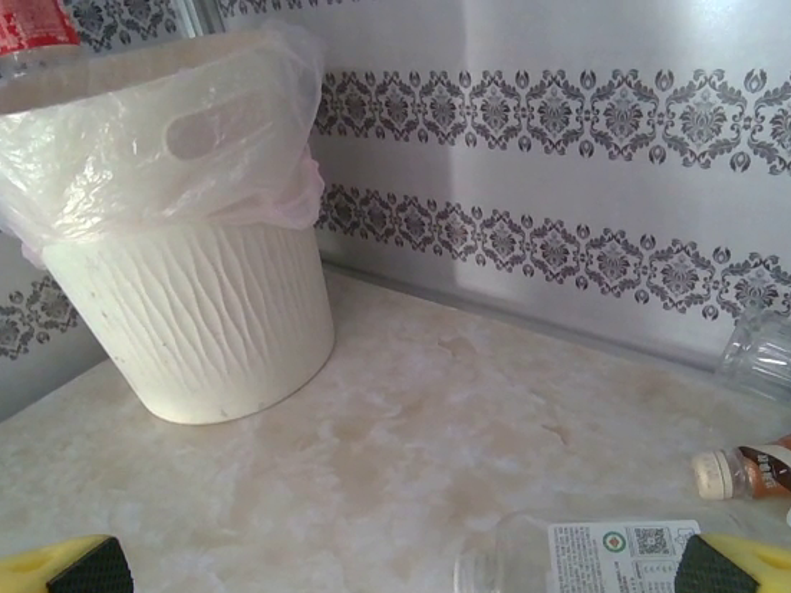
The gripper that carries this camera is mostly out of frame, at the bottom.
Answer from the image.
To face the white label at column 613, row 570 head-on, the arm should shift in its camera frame down.
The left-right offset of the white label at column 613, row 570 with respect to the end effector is 117 millimeters right.
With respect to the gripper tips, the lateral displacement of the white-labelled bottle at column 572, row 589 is 92 millimeters right.
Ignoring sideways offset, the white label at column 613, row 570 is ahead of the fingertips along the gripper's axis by 157 millimeters.
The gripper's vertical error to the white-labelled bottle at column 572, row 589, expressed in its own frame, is 177 millimeters down.
